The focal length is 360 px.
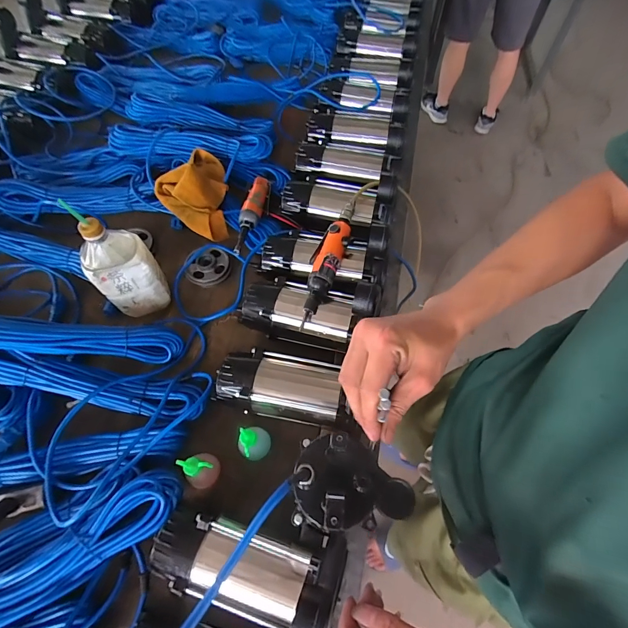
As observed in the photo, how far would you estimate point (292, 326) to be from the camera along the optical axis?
0.614m

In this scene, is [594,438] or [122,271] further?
[122,271]

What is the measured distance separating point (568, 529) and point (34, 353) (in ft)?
2.332

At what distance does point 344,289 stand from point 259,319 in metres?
0.166

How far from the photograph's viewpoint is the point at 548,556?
26.8 centimetres

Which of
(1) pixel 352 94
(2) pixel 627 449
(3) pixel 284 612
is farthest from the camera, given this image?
(1) pixel 352 94

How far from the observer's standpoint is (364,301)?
0.523m

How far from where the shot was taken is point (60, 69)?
1014 mm

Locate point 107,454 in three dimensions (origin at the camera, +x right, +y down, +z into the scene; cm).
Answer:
(-30.7, 21.2, 54.7)

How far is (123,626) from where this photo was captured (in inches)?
18.40

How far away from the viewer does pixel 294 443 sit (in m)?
0.587

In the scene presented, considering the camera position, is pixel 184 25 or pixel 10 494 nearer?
pixel 10 494

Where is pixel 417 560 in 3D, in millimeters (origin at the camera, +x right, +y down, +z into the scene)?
(175, 413, 577)

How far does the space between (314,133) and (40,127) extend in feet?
2.236

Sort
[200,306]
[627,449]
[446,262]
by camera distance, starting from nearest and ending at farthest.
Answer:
[627,449], [200,306], [446,262]

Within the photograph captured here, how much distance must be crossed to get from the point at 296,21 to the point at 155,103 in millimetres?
703

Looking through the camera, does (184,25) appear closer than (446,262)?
Yes

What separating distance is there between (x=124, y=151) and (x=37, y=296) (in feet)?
1.269

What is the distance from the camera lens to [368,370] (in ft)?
0.952

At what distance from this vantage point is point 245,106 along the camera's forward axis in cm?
102.4

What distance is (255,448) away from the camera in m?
0.538

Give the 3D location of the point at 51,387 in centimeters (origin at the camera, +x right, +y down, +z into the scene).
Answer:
(-41.0, 11.7, 58.1)

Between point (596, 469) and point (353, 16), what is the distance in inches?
54.58
